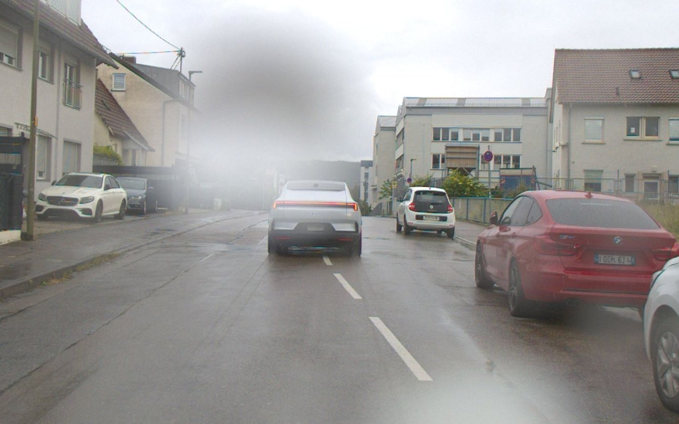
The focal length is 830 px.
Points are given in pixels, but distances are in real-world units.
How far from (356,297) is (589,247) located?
10.3 ft

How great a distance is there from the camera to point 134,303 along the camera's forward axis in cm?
1031

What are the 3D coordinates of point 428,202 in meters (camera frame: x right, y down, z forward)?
(2.90, -0.30, 27.26)

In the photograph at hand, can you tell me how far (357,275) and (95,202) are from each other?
13.7 meters

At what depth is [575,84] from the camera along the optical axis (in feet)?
175

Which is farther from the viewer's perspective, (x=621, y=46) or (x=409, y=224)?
(x=621, y=46)

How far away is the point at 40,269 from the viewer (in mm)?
12861

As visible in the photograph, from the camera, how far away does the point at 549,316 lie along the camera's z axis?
9.76 meters

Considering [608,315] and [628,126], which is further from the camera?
[628,126]

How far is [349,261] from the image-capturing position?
1610cm

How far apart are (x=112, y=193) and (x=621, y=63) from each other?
131 ft

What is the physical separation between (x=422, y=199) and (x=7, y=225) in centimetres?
1435

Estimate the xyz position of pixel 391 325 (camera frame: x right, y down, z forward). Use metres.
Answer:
(0.54, 1.13, 8.79)

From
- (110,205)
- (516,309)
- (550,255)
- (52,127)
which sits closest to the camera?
(550,255)

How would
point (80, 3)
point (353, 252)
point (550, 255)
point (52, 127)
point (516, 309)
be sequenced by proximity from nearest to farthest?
point (550, 255), point (516, 309), point (353, 252), point (52, 127), point (80, 3)

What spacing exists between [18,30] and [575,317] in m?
22.3

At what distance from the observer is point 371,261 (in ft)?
52.8

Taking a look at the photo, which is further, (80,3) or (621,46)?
(621,46)

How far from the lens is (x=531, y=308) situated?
31.3 feet

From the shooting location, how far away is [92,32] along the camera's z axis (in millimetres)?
34882

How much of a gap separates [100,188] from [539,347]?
761 inches

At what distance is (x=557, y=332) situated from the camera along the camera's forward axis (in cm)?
912

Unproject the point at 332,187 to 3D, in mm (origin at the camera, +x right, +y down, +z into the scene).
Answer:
(-147, -489, 16946)
